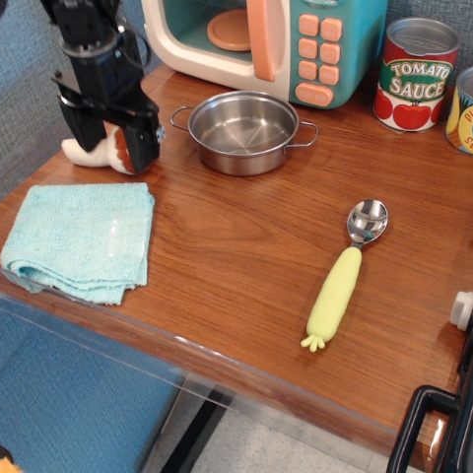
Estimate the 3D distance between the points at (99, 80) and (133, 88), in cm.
3.5
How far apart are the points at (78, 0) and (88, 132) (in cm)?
13.0
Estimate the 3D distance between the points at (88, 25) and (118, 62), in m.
0.042
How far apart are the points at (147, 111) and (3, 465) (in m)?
0.281
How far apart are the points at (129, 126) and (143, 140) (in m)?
0.015
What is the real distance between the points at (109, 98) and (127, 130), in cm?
2.8
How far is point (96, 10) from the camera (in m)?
0.414
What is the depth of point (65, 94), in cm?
49.3
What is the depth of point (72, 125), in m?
0.505
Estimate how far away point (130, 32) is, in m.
0.459
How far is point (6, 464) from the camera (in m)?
0.258
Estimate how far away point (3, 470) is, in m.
0.256
